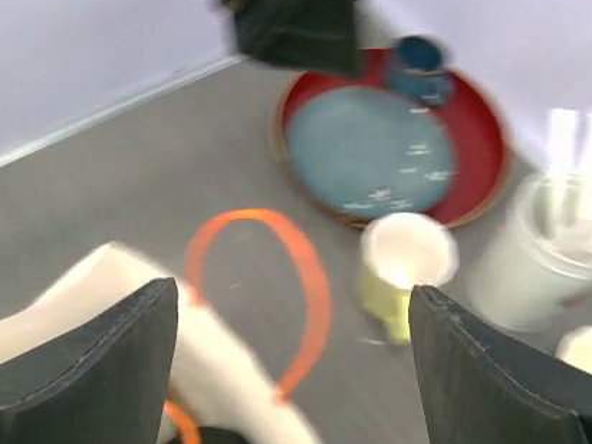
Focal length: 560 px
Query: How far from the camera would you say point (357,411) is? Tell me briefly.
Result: Roughly 55.5 cm from the viewpoint.
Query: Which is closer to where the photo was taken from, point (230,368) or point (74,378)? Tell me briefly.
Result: Looks like point (74,378).
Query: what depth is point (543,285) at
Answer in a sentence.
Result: I'd say 52.3 cm.
